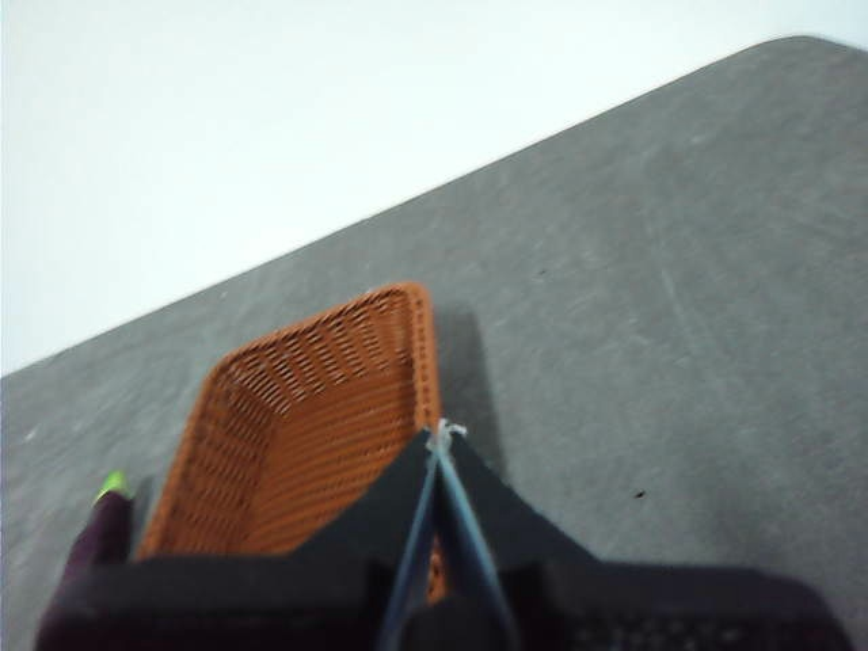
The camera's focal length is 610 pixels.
Please say whether the basket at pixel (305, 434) lies to the right of the robot's hand. Yes or no?
Answer:
no
How far ahead of the fingertips is the basket, measured along the gripper's pointing direction in cm? Leave out the unit.
Answer:
28.2
